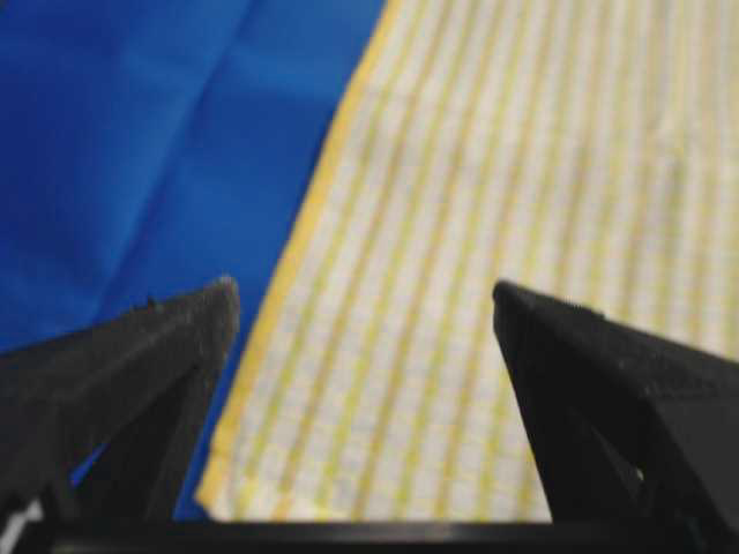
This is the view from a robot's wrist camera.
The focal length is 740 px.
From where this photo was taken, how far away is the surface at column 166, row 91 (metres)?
About 0.354 metres.
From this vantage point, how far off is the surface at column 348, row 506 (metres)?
Its depth is about 0.254 metres.
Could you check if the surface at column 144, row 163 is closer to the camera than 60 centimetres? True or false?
True
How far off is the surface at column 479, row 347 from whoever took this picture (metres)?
About 0.282 metres.
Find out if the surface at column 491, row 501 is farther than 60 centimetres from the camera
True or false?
False
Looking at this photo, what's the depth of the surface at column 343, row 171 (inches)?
The surface at column 343, row 171 sits about 12.9 inches away.
